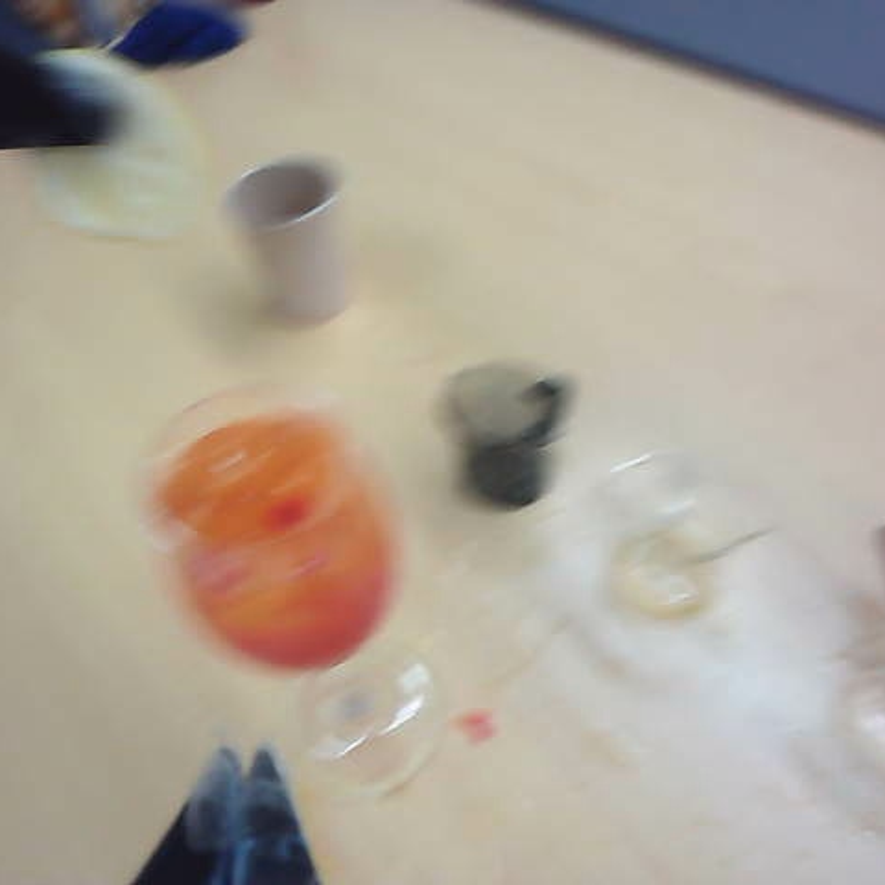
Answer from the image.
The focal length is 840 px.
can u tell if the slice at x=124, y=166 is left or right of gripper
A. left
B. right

A

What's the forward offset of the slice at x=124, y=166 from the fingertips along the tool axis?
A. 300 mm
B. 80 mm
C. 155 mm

C

